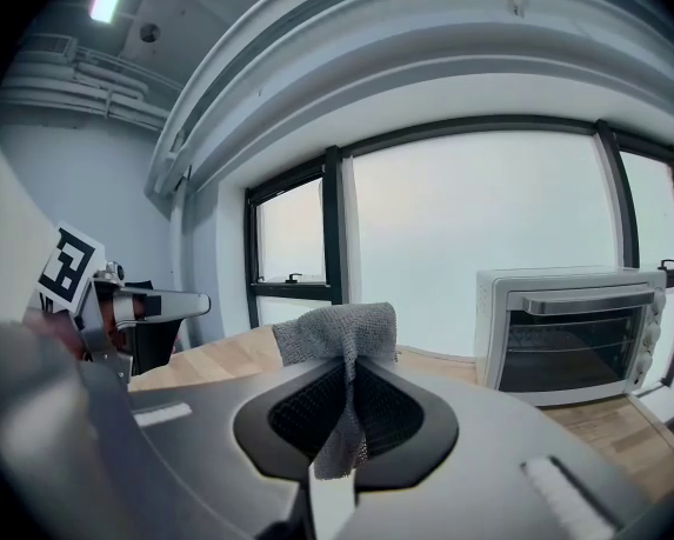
* **the surface at [494, 254]-to-surface at [279, 115] depth gap:** 23.0 centimeters
* **depth order the surface at [272, 222] vs the surface at [459, 272] - farther:** the surface at [272, 222]
* **camera depth of the surface at [426, 208]:** 79.7 centimeters
* **estimated 3D distance, the surface at [426, 208] to the surface at [317, 340]:** 90.0 centimeters
